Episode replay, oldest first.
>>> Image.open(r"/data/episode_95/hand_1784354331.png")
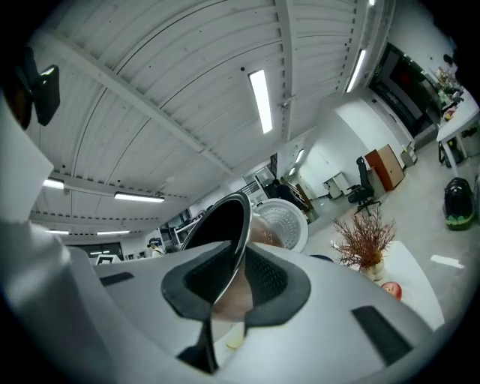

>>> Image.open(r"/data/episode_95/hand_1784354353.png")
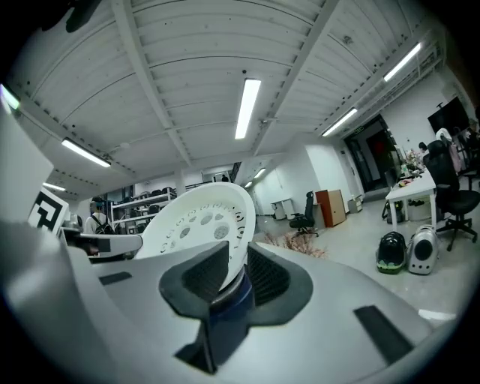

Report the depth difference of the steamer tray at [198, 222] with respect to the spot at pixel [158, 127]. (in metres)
-1.47
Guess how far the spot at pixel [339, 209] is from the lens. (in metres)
2.40
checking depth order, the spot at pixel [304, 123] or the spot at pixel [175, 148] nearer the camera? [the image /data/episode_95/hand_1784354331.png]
spot at pixel [175, 148]
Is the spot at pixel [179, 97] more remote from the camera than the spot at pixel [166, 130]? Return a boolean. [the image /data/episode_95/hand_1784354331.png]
false
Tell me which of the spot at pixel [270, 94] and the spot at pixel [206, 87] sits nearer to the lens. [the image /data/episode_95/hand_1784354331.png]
spot at pixel [206, 87]
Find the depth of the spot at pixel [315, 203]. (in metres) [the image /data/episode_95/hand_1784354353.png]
2.66
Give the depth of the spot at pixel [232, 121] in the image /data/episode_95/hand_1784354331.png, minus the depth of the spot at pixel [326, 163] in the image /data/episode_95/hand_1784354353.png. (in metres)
-0.91
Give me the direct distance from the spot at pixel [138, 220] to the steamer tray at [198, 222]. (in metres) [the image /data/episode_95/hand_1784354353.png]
3.52
